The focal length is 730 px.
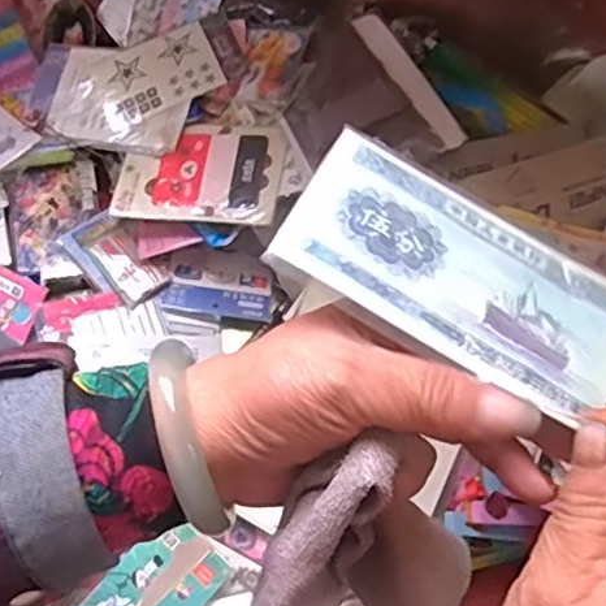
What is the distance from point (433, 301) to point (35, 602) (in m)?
0.608

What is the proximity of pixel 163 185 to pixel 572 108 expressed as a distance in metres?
0.451

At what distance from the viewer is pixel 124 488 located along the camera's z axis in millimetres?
246

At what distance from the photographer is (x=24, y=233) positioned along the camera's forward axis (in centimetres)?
78.5

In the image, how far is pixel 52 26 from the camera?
2.877ft

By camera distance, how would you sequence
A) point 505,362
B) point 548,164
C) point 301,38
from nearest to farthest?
point 505,362 < point 548,164 < point 301,38

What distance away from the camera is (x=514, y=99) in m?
0.873

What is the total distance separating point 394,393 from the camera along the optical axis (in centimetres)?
22.9

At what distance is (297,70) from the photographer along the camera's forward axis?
817 millimetres

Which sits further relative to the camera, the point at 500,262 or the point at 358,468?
the point at 500,262

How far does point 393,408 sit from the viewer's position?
0.229 metres

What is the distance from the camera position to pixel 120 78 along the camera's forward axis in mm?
825

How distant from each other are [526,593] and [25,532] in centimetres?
16.4

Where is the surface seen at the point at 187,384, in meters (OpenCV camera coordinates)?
(-0.041, 0.029, 0.256)

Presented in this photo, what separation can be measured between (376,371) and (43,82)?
752 mm

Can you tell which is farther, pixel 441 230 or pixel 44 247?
pixel 44 247

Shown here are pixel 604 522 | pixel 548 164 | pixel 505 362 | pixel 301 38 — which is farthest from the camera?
pixel 301 38

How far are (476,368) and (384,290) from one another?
3.9cm

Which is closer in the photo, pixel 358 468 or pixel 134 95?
pixel 358 468

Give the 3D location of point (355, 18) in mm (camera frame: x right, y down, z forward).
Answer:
(58, -320, 838)

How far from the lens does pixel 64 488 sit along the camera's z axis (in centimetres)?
24.1

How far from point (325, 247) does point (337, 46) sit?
608mm

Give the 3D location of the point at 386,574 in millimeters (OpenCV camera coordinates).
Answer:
(36, 118, 316)
